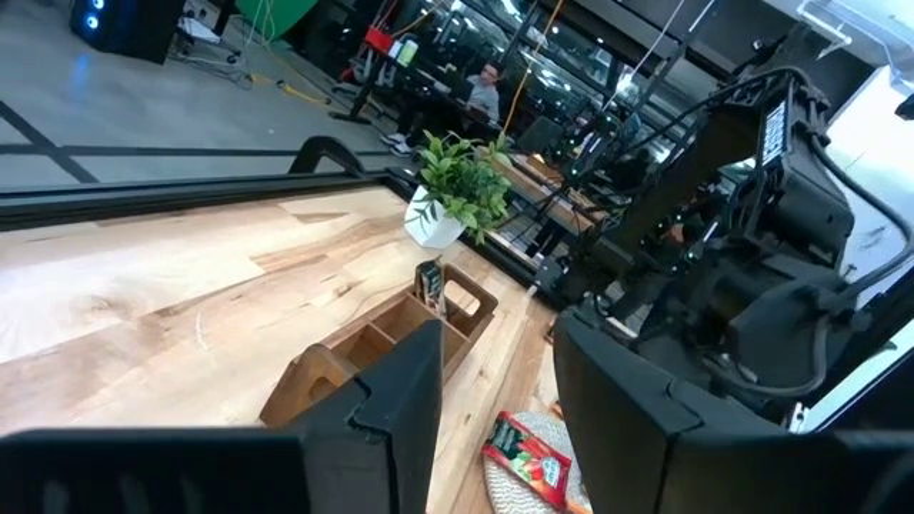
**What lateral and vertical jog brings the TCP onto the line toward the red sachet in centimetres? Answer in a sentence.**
To line the gripper up with the red sachet, it should move 3.4 centimeters to the right and 21.1 centimeters down.

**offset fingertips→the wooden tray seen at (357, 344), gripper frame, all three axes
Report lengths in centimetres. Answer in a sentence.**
The arm brings its fingertips to the wooden tray seen at (357, 344) by translating the gripper 8.6 centimeters to the left, 11.6 centimeters down and 20.1 centimeters forward.

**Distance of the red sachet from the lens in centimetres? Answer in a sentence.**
From where the picture was taken, the red sachet is about 37.1 centimeters away.

